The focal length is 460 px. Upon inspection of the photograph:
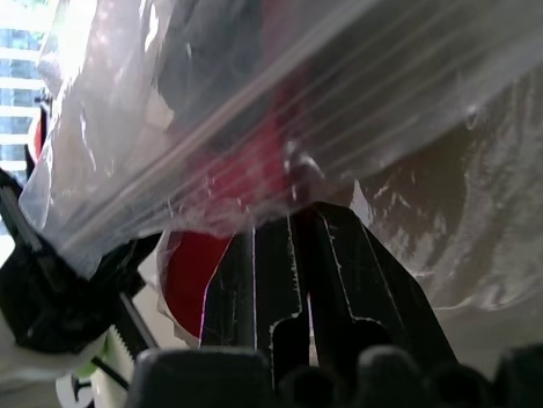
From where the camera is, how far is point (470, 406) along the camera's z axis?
63 mm

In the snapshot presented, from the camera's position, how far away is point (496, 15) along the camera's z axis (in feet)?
0.308

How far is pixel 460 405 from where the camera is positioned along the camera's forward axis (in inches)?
2.50

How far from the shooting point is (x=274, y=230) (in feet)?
0.259

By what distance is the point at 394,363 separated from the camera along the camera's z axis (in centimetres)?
6.4

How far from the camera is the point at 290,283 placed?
0.220ft

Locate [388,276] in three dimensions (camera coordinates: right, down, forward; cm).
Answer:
(1.9, 1.1, 7.3)

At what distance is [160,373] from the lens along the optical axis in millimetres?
57

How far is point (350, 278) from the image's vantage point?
0.070 metres

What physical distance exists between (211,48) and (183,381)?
0.085 meters

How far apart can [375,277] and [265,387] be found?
26mm

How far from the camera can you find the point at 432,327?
0.069 m

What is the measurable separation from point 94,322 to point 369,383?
170 mm

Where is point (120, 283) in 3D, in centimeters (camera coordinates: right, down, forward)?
(-6.5, 3.4, 19.6)

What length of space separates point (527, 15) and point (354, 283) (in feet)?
0.235

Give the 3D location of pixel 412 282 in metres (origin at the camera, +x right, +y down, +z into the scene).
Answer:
(0.023, 0.013, 0.075)
